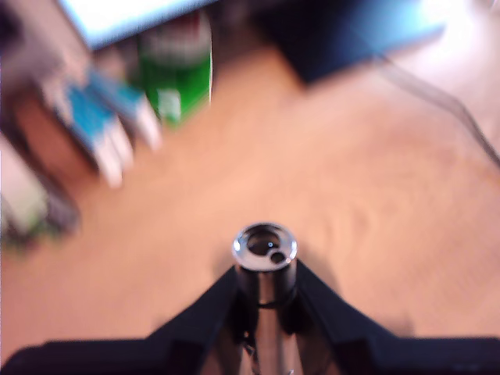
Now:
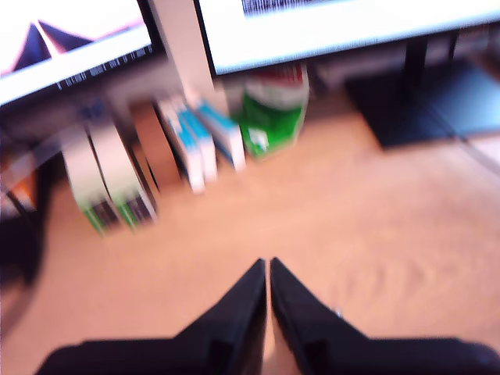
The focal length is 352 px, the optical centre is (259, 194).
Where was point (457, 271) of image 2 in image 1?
[397, 207]
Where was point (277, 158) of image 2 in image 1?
[197, 121]
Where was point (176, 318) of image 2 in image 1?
[132, 332]
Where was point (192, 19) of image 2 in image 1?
out of view
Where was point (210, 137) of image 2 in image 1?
[115, 116]
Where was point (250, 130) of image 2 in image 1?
[159, 96]
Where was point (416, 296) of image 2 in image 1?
[364, 243]
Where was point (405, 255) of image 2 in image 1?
[346, 202]
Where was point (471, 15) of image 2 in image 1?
out of view
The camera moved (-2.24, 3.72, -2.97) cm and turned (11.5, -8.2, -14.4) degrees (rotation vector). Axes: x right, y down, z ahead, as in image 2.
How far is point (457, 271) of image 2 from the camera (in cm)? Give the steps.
Same point in image 1: (397, 207)
Lens distortion: small
With the camera's turn undone = (397, 207) rotated by (-11.5, 8.2, 14.4) degrees = (448, 327)
Shift in y = 327 - 271 = 56 px
Pixels from centre = 327 - 194 = 133 px
Depth = (focal length · move down - pixels from centre · move ahead) / shift = (352 · 3.72 - 133 · (-2.97)) / 56 = (1309.44 - (-395.01)) / 56 = 1704.45 / 56 = 30.4 cm
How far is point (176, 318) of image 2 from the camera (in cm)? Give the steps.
Same point in image 1: (132, 332)
Lens distortion: small
With the camera's turn undone = (132, 332) rotated by (-11.5, 8.2, 14.4) degrees = (137, 378)
Shift in y = 378 - 318 = 60 px
Pixels from centre = 378 - 194 = 184 px
Depth = (focal length · move down - pixels from centre · move ahead) / shift = (352 · 3.72 - 184 · (-2.97)) / 60 = (1309.44 - (-546.48)) / 60 = 1855.92 / 60 = 30.9 cm
